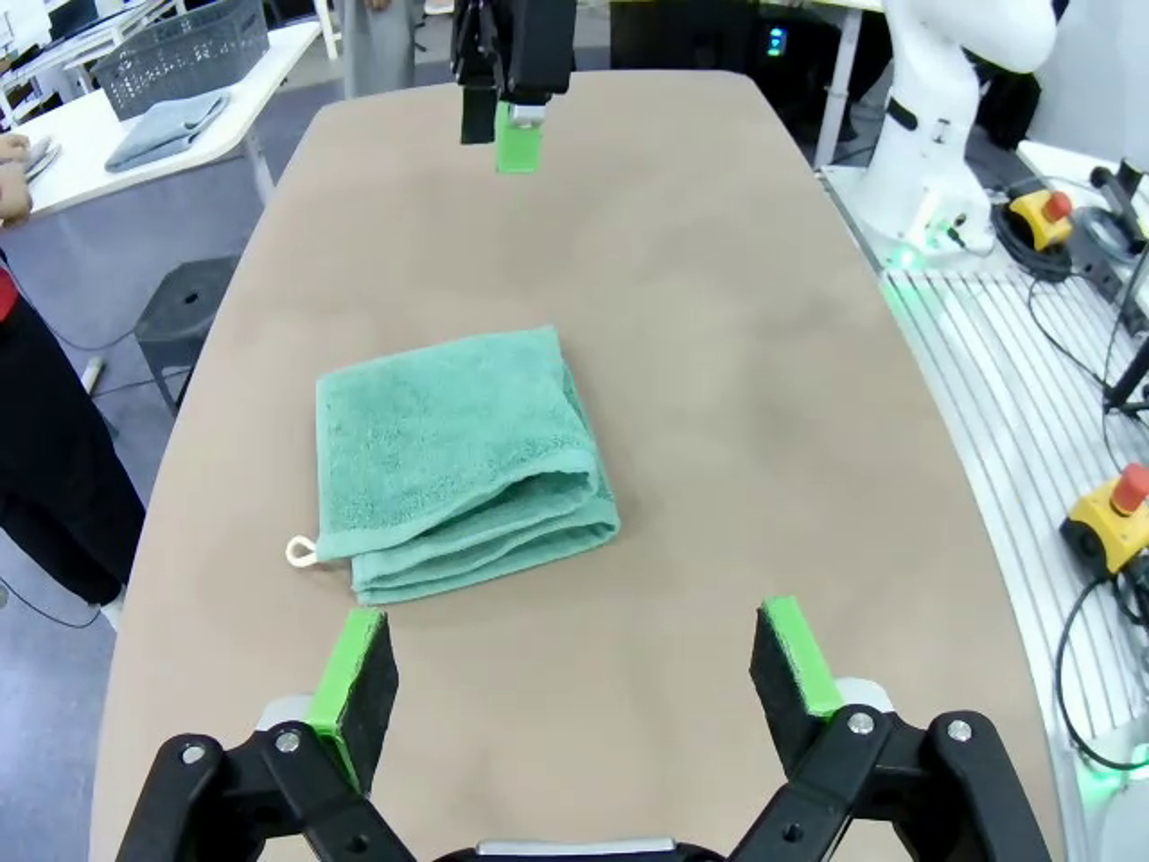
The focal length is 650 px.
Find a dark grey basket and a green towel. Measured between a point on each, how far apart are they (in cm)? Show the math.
Dark grey basket: pixel (189, 54), depth ≈ 83.7 cm
Green towel: pixel (460, 467), depth ≈ 39.8 cm
Difference in the image plane ≈ 90.3 cm
Depth difference = 83.7 - 39.8 = 43.9 cm
Straight-line distance = √(difference in the image plane² + depth difference²) = √(90.3² + 43.9²) = 100.4 cm
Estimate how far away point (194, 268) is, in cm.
132.0
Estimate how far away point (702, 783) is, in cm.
30.7
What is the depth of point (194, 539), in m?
0.399
